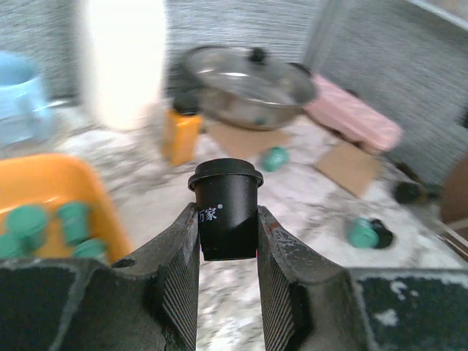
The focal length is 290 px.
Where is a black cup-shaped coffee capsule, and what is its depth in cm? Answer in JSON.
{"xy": [224, 184], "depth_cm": 13.1}
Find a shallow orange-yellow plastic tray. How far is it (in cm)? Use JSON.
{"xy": [49, 180], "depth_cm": 32.3}
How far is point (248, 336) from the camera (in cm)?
29.7
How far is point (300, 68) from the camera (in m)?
0.679
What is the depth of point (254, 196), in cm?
13.8
